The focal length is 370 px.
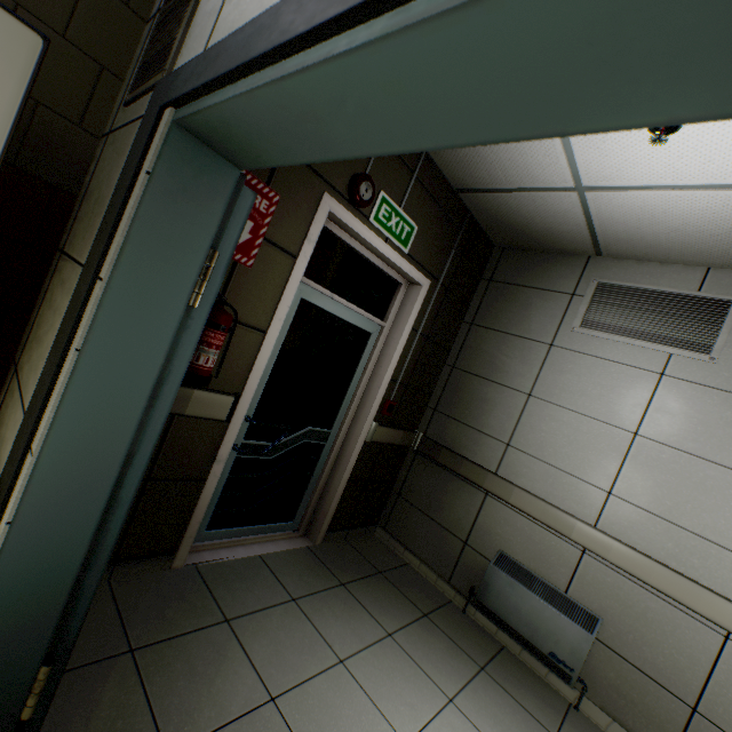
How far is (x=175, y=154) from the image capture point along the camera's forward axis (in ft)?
3.13

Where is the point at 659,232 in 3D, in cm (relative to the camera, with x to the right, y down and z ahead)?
(205, -93, 255)

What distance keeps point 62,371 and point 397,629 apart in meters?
2.68

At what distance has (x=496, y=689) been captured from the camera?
7.98 ft

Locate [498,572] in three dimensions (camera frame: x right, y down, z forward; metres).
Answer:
(1.08, 1.68, 2.98)

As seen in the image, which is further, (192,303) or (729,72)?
(192,303)

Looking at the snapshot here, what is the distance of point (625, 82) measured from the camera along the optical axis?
0.38 meters

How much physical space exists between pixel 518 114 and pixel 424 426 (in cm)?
355

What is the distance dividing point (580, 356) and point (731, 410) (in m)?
0.98

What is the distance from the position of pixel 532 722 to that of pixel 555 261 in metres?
3.48

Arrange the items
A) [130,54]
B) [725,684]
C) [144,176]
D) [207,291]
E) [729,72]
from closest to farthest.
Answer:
1. [729,72]
2. [144,176]
3. [207,291]
4. [130,54]
5. [725,684]

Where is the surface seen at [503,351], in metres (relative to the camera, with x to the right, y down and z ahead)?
(1.33, -0.14, 3.53)

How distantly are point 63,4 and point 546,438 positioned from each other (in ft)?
12.2

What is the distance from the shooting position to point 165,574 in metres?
2.24

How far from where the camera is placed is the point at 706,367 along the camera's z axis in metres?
2.60

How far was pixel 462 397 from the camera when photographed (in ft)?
12.1

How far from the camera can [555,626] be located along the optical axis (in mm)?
2664

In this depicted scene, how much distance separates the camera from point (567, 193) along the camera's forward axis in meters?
2.55

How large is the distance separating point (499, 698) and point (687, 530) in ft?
5.48

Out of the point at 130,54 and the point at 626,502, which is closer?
the point at 130,54

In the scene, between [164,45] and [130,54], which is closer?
[164,45]

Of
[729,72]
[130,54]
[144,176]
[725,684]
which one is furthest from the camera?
[725,684]

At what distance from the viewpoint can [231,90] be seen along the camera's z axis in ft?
2.35
